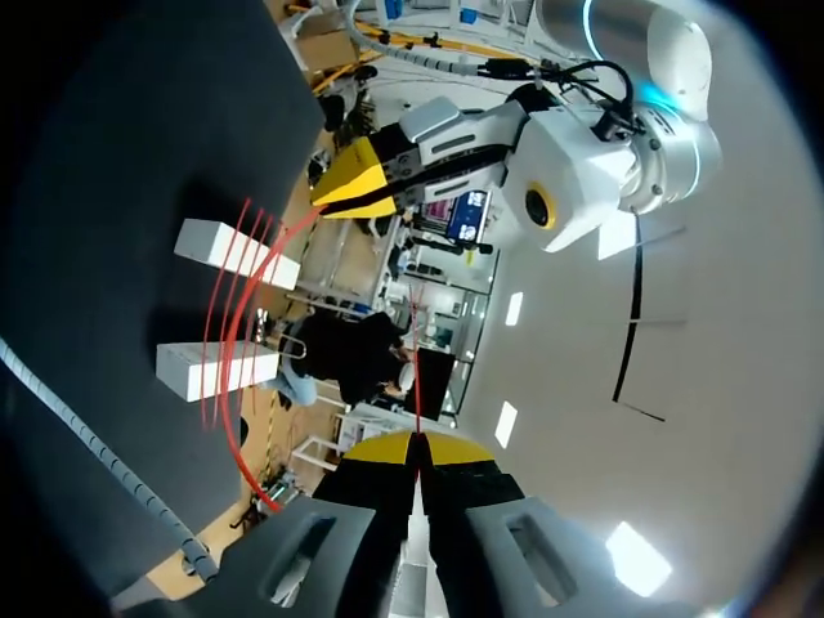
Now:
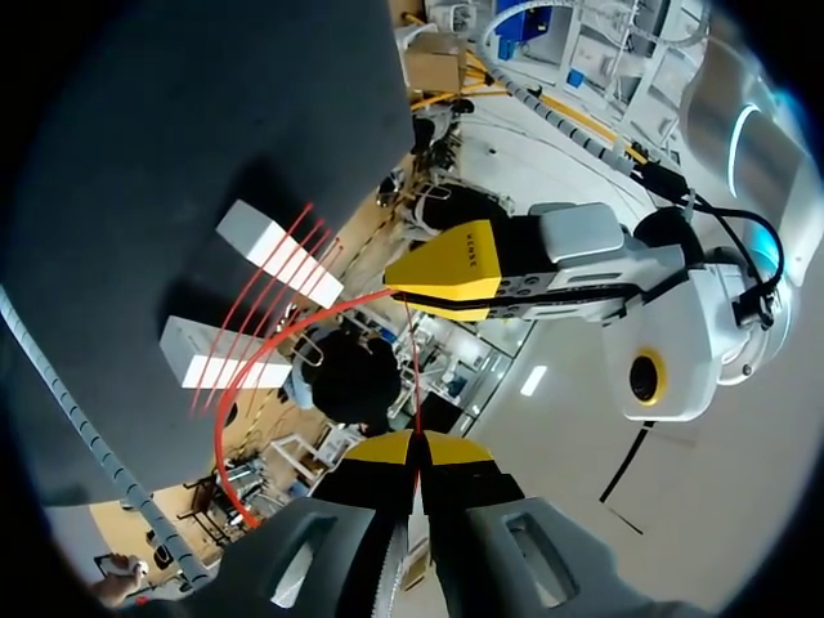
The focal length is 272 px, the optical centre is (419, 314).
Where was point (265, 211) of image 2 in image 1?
[212, 218]
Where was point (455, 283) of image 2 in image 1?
[351, 180]
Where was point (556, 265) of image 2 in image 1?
[416, 143]
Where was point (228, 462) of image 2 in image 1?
[261, 486]
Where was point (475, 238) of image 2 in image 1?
[359, 150]
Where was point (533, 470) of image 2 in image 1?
[542, 392]
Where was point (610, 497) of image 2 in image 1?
[622, 394]
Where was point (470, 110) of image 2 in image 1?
[374, 73]
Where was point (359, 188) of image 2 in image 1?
[288, 175]
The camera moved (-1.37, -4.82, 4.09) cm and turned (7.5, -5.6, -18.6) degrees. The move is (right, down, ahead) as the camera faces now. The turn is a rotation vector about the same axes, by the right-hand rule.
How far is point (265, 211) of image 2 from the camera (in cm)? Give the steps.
Same point in image 1: (212, 218)
Lens distortion: too large to triangulate
Depth ≈ 39.2 cm
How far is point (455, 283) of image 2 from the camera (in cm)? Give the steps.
Same point in image 1: (351, 180)
Lens distortion: too large to triangulate
Depth ≈ 9.8 cm
